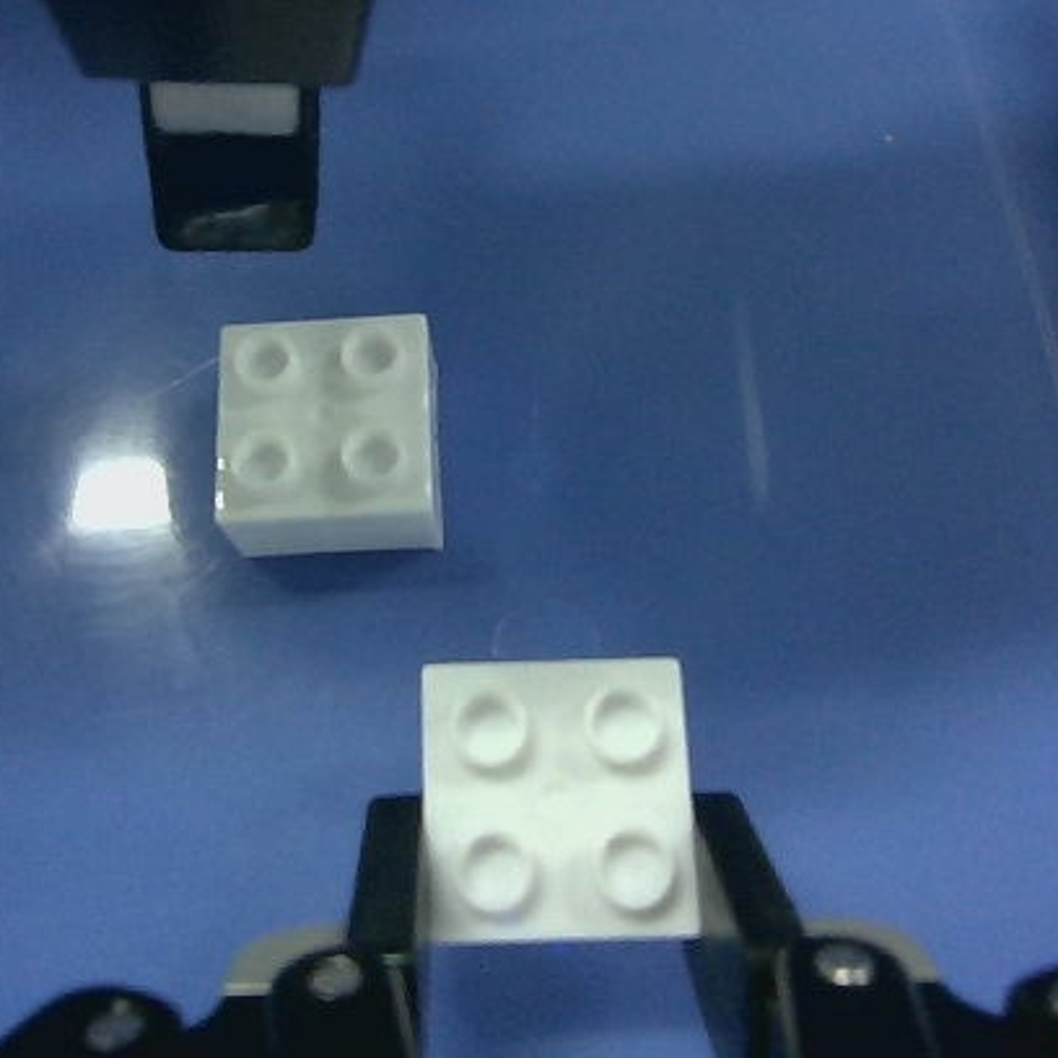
<question>Do you know how wide the loose white block at column 328, row 429 is?
a: 3.2 centimeters
b: 4.8 centimeters</question>
<answer>a</answer>
<question>The blue tray and the held white block at column 553, row 787: which of them is farther from the lens?
a: the blue tray
b: the held white block</question>
<answer>a</answer>
<question>So how far away from us is the loose white block at column 328, row 429 in this picture?
a: 11.0 centimeters
b: 4.3 centimeters
c: 6.9 centimeters
d: 17.6 centimeters</question>
<answer>d</answer>
